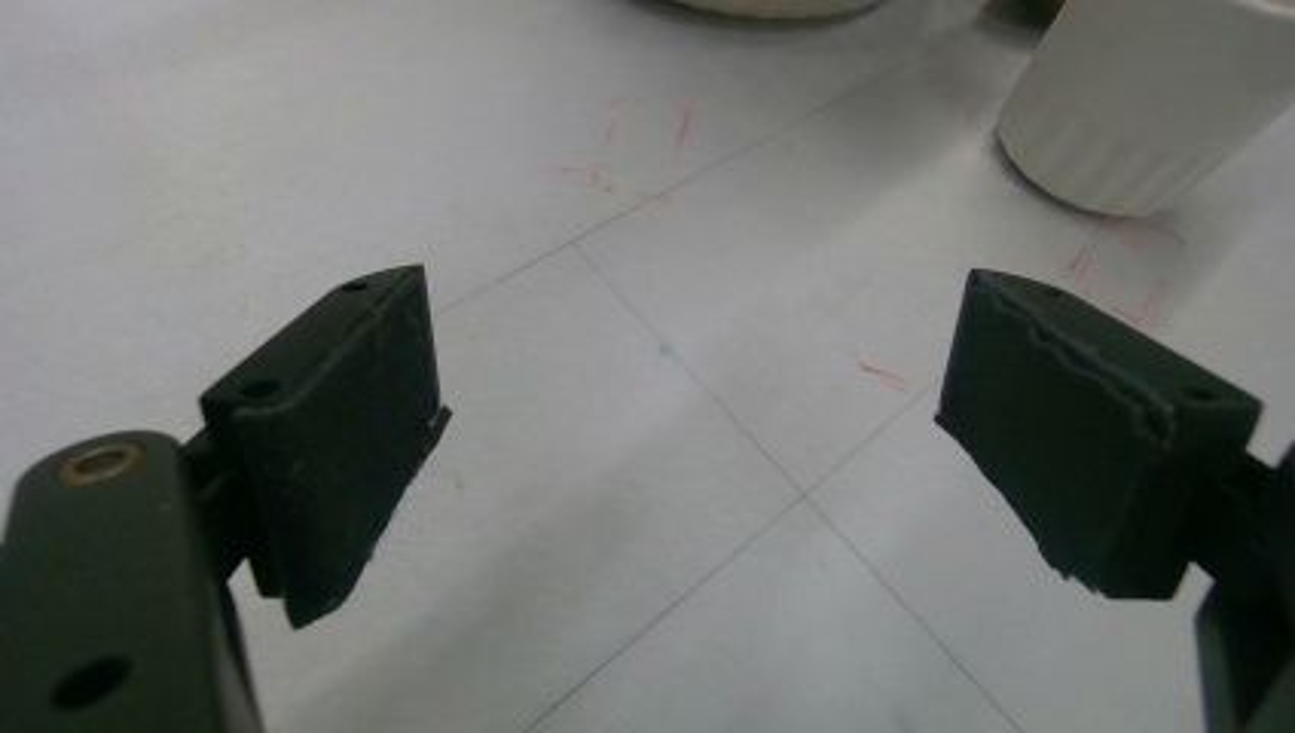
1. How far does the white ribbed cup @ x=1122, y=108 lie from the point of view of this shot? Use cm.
~17.5 centimetres
